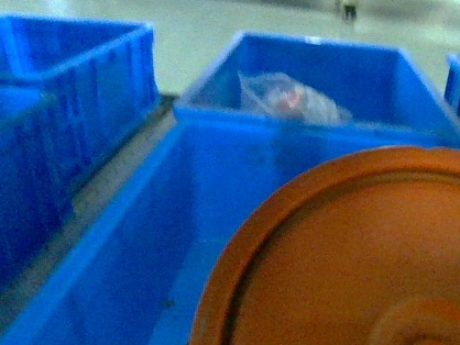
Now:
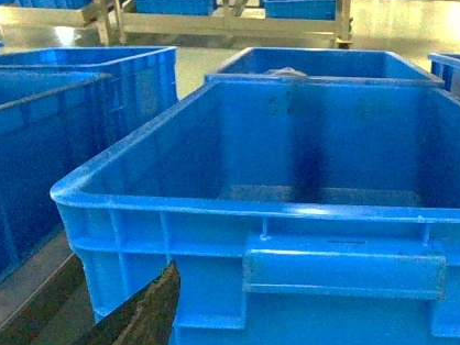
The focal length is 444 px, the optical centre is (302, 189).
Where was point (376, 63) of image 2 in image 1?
[385, 61]
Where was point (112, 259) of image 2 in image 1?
out of view
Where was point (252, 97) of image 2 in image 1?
[231, 143]
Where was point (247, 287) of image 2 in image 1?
out of view
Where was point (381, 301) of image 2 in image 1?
out of view
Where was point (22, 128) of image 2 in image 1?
out of view
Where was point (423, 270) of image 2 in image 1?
out of view
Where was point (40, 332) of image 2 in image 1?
out of view
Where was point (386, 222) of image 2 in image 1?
out of view
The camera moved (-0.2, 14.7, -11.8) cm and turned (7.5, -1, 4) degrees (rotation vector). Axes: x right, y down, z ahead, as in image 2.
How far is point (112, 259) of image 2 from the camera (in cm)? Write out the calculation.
In image 1: out of view, so can't triangulate
Depth ≈ 24.1 cm
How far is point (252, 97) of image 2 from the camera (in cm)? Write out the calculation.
In image 1: (231, 143)
Lens distortion: small
With the camera's turn undone = (231, 143) rotated by (-7.5, 1, -4) degrees = (238, 206)
Parallax in y = 206 − 97 = 109 px
Pixels from centre = 206 − 189 = 17 px
Depth = (focal length × move down − pixels from centre × move ahead) / parallax = (444 × 14.7 − 17 × (-11.8)) / 109 = (6526.8 − (-200.6)) / 109 = 6727.4 / 109 = 61.7 cm
